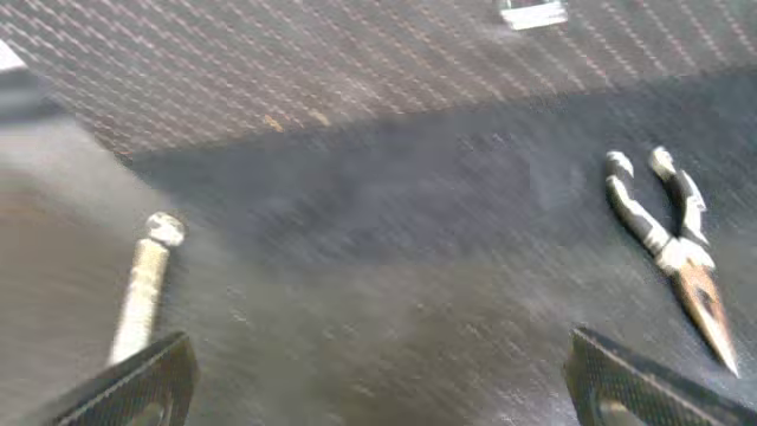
Operator: What about the black-handled pliers at (x=679, y=252), within 7.2 inches of the jaw tips? Yes or no?
Robot: No
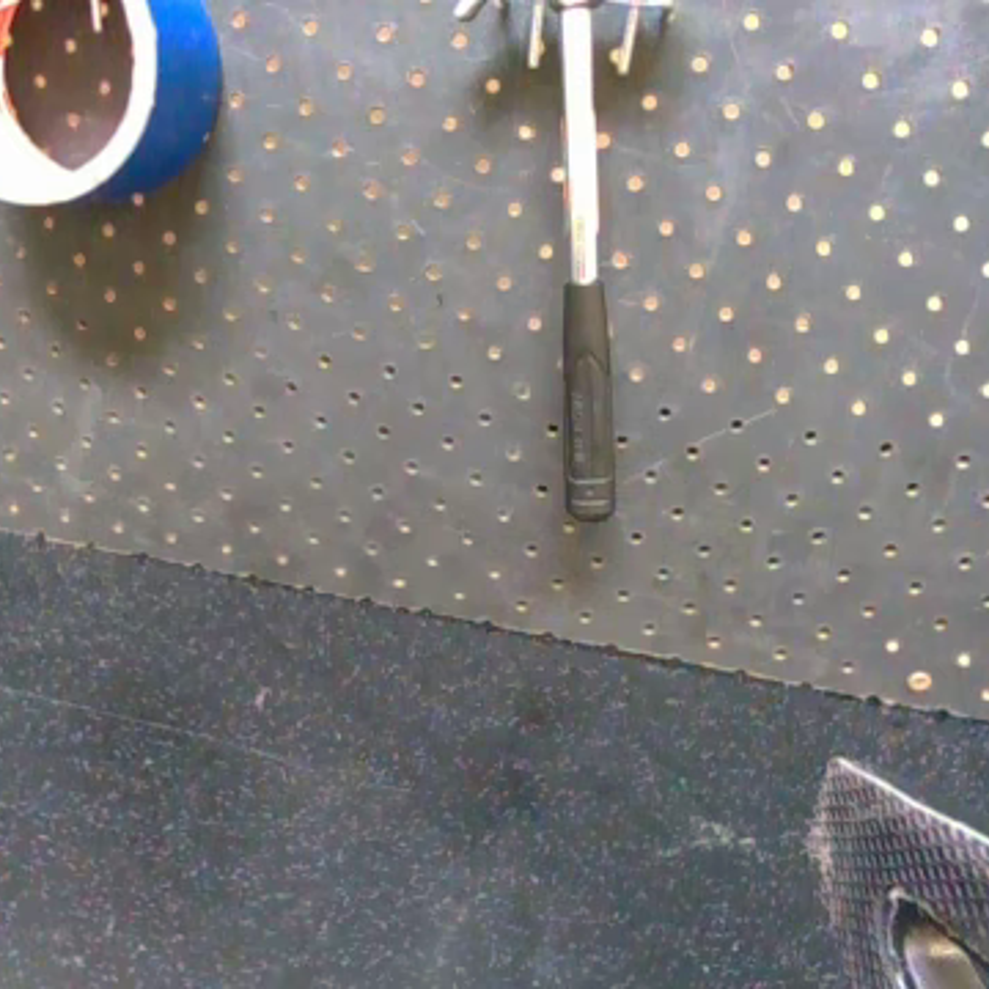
Operator: What about the tape roll at (x=59, y=86), within 30 inches of the jaw tips? Yes or no?
Robot: Yes
